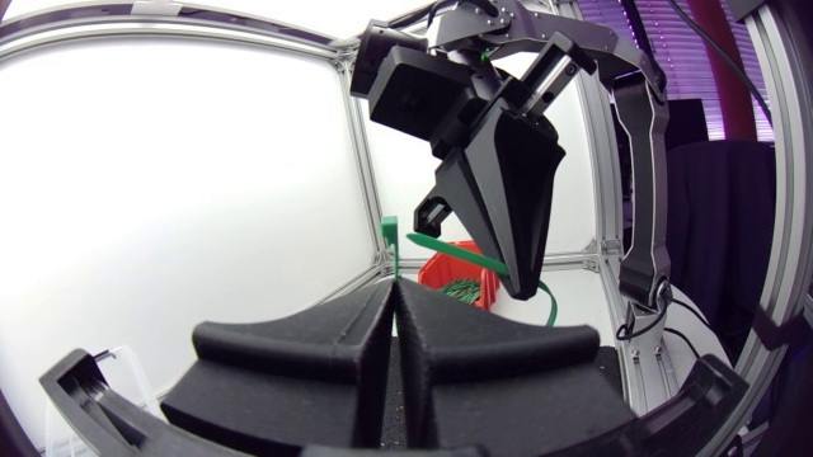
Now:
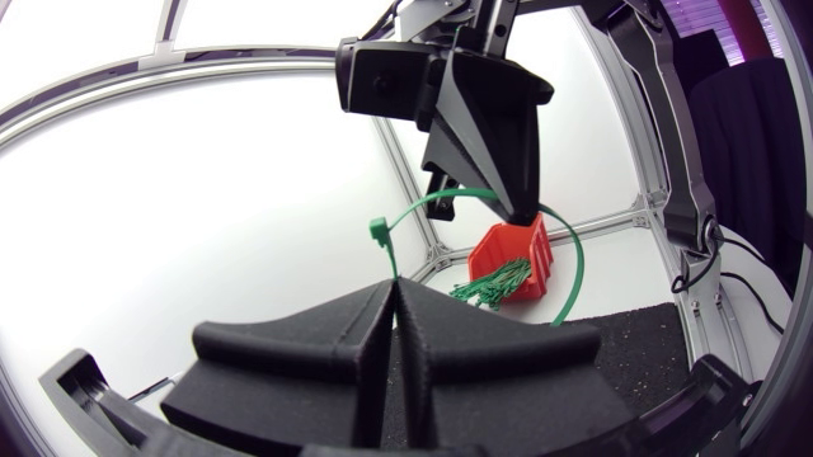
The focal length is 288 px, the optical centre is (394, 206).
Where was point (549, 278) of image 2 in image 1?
[493, 304]
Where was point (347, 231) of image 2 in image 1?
[301, 222]
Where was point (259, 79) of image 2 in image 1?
[247, 50]
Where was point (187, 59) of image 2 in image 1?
[181, 12]
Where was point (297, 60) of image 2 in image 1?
[289, 39]
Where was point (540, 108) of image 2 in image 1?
hidden
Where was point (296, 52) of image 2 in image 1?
[288, 31]
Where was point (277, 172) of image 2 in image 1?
[244, 149]
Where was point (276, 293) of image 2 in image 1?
[223, 274]
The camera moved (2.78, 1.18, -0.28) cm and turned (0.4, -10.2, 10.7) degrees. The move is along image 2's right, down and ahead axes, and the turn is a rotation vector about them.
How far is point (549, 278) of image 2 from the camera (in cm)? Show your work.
Match in image 1: (493, 304)
Lens distortion: too large to triangulate
Depth ≈ 57.1 cm
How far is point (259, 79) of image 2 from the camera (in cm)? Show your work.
Match in image 1: (247, 50)
Lens distortion: too large to triangulate
Depth ≈ 68.0 cm
